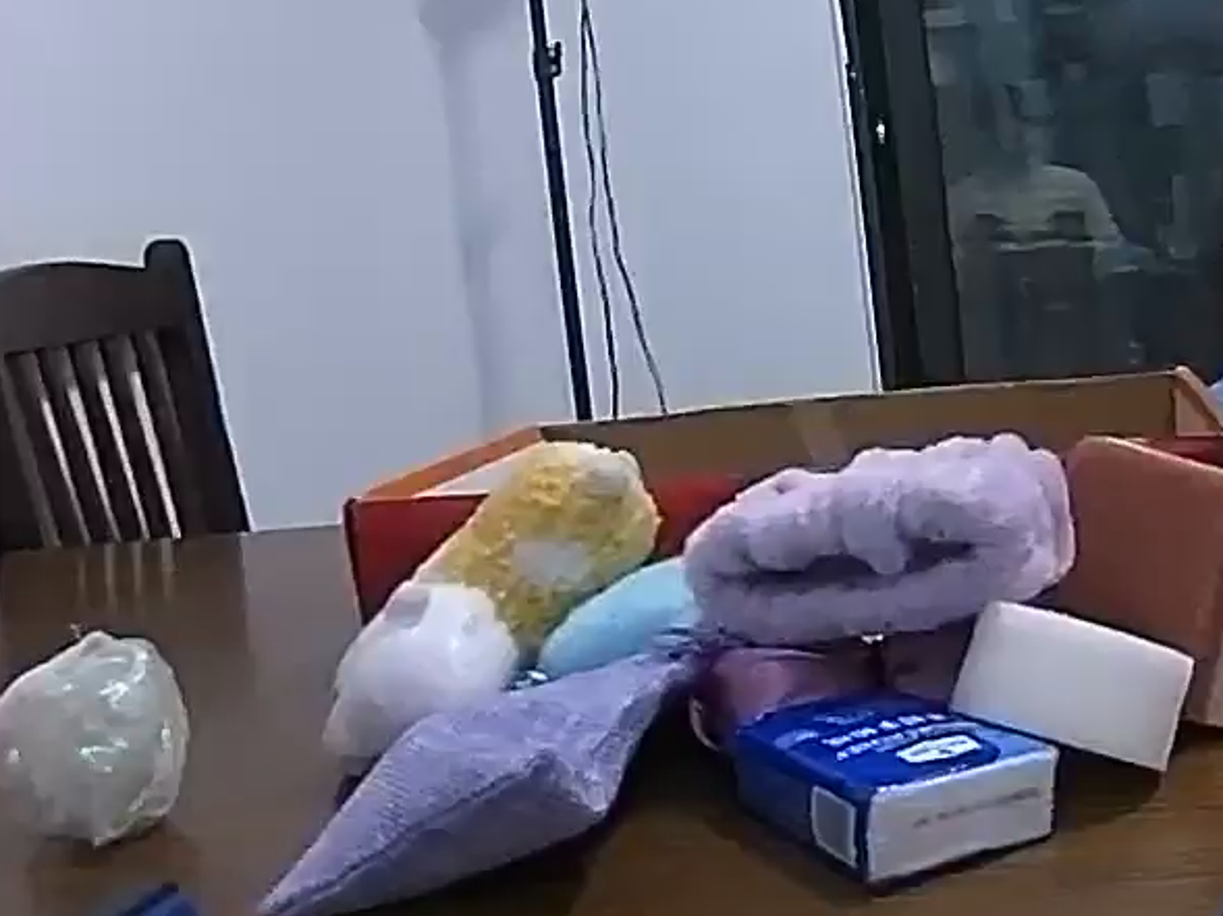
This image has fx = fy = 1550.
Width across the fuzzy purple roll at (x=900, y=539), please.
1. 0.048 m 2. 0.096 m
1
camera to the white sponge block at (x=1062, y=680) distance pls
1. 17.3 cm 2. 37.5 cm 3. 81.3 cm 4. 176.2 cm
2
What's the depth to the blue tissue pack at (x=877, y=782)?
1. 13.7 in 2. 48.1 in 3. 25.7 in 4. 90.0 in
1
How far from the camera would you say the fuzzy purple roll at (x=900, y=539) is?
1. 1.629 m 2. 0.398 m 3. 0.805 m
2
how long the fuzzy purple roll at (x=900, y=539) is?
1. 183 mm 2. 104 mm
2
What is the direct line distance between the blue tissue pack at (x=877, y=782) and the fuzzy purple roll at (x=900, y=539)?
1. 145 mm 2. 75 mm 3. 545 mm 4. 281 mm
2
